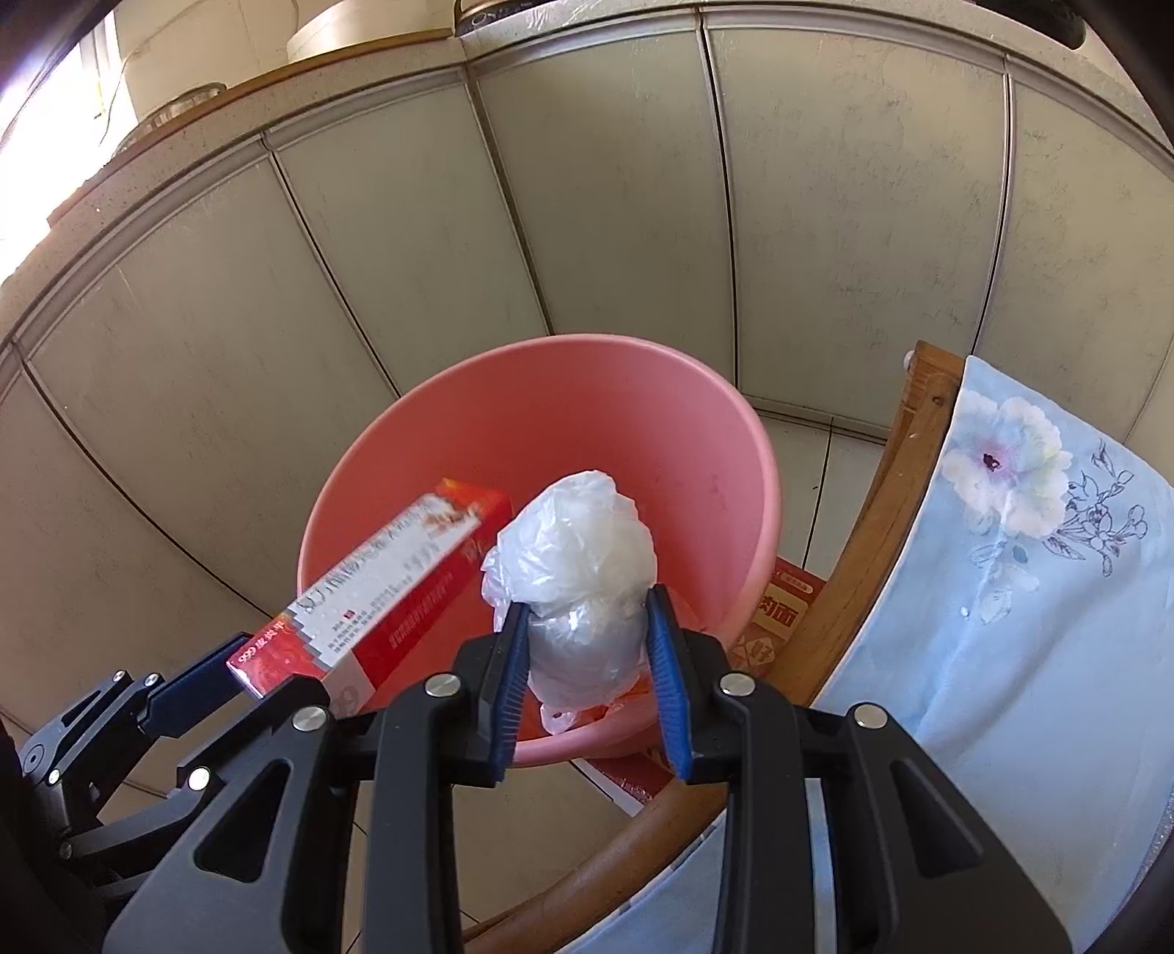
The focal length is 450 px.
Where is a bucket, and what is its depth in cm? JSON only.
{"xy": [734, 470], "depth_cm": 20.3}
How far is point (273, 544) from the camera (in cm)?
47.0
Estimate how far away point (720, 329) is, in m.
0.702
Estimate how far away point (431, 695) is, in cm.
7.5
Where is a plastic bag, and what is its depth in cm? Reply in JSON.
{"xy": [573, 565], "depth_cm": 10.7}
